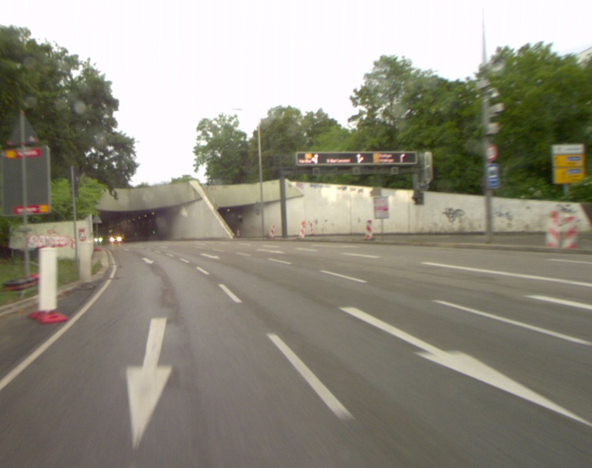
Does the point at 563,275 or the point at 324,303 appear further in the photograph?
the point at 563,275

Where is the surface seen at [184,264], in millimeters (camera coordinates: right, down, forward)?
(-4411, 1174, 18753)

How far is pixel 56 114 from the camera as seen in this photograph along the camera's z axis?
32217 mm

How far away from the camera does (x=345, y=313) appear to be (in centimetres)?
867

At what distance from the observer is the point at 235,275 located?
14542 mm

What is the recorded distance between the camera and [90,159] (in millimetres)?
59435

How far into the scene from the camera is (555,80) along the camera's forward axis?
3837 cm

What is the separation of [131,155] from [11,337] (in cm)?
5715

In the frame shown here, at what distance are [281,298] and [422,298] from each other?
2536 millimetres

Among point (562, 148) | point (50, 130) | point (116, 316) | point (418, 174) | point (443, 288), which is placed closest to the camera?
point (116, 316)

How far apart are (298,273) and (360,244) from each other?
1109 centimetres

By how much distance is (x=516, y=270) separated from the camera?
13.7m

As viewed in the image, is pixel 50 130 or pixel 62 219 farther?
pixel 50 130

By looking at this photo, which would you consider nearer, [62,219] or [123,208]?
[62,219]

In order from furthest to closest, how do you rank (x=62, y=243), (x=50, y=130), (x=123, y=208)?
(x=123, y=208)
(x=50, y=130)
(x=62, y=243)

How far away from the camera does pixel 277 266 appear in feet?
54.7

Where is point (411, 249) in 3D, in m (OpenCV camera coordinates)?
(4.04, 0.59, 21.22)

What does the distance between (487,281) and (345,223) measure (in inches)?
1772

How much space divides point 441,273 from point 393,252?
21.8ft

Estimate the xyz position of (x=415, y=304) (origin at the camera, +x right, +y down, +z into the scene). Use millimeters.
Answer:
(1863, 1202, 9473)

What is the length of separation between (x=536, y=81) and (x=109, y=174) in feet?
136

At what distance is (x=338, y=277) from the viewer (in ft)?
43.3

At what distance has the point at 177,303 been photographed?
992cm
